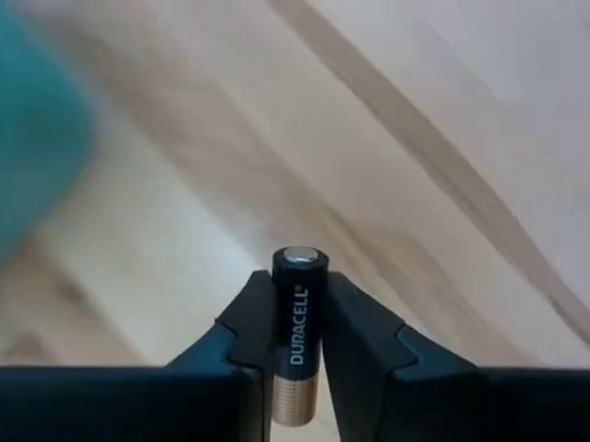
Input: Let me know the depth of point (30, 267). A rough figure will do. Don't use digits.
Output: nine inches
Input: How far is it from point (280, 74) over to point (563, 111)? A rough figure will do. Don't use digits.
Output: five inches
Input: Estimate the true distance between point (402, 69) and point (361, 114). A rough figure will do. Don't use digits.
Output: one inch
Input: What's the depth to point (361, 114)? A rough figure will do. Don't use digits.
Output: seven inches
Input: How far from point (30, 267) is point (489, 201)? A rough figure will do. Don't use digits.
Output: ten inches
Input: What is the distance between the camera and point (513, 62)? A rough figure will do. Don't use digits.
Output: seven inches
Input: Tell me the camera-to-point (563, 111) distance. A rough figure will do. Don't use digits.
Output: seven inches
